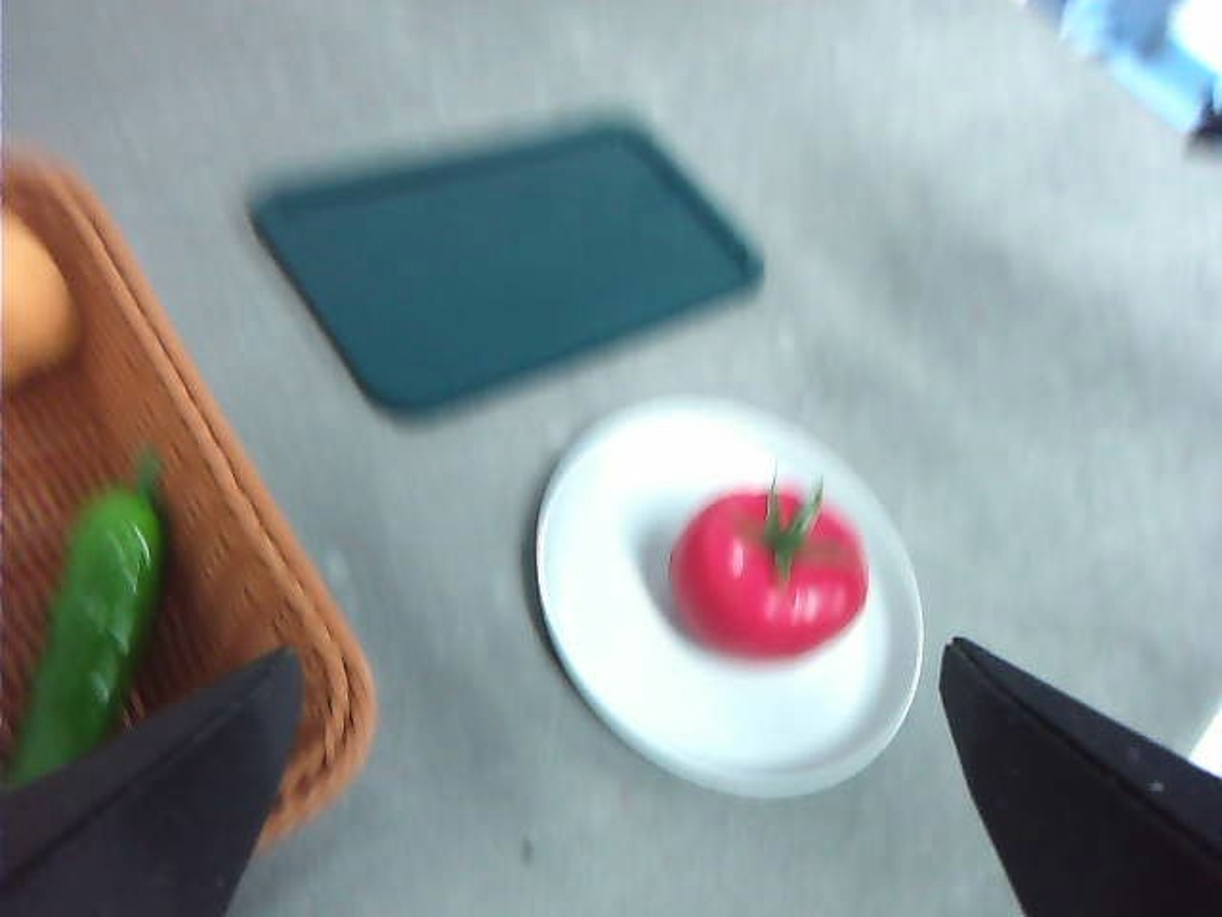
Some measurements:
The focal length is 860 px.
Q1. From where this photo was taken, how far away is the green pepper @ column 107, row 593? (in inches)
A1. Its depth is about 11.8 in.

Q2. Before I do anything, I need to know how wide the tomato @ column 770, row 577 is. (in inches)
A2. 3.4 in or so.

Q3. Estimate the distance from the camera to the wicker basket @ column 243, row 593. (in inches)
A3. About 12.1 in from the camera.

